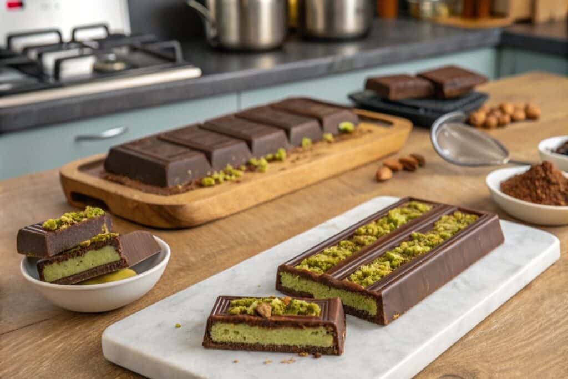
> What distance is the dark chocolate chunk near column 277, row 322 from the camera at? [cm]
80.0cm.
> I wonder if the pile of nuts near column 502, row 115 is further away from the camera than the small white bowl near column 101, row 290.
Yes.
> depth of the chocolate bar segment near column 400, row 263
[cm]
88.5cm.
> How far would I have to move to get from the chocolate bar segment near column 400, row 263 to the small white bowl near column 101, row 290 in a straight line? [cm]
23.2cm.
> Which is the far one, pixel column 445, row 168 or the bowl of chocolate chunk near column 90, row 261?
Pixel column 445, row 168.
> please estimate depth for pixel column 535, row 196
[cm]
103.6cm.
